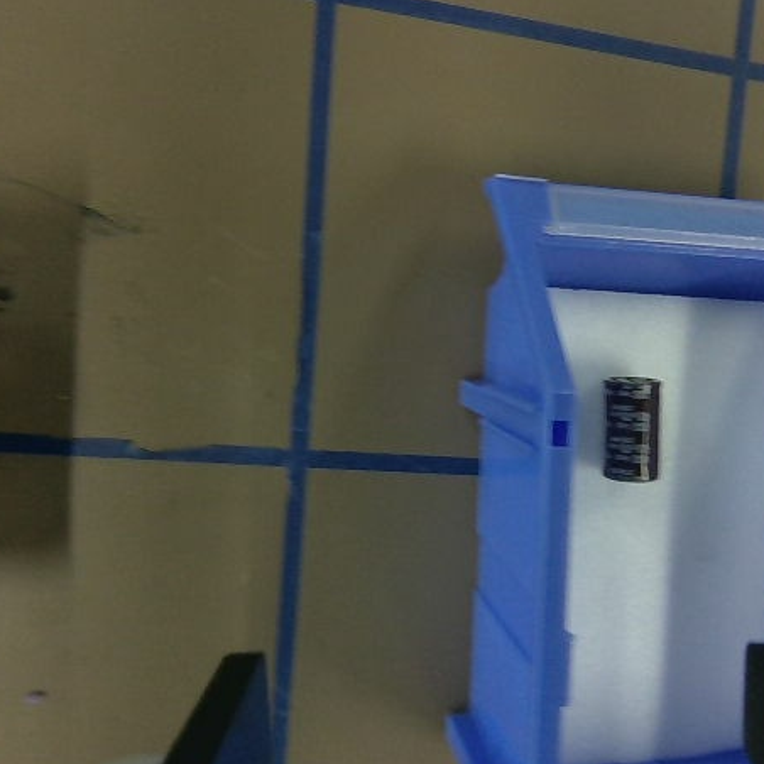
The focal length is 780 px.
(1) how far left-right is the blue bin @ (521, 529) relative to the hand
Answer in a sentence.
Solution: The arm's lateral step to align the jaws with the blue bin is 23 mm right.
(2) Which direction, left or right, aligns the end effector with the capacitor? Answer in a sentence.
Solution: In the photo, the capacitor is found to the right of the gripper.
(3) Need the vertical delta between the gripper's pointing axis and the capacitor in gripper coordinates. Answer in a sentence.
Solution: According to the wrist camera, the capacitor sits relative to the claw's center line at 4 mm up.
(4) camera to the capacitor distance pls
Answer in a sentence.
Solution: The capacitor is at a depth of 423 mm.
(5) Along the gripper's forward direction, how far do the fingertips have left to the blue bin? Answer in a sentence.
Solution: Along the gripper's pointing direction, the blue bin lies ahead of the fingertips by 188 mm.
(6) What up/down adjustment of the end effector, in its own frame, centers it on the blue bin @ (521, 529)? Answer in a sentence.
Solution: The gripper's vertical error to the blue bin @ (521, 529), expressed in its own frame, is 28 mm down.
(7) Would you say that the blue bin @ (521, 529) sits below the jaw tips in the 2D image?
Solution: No.
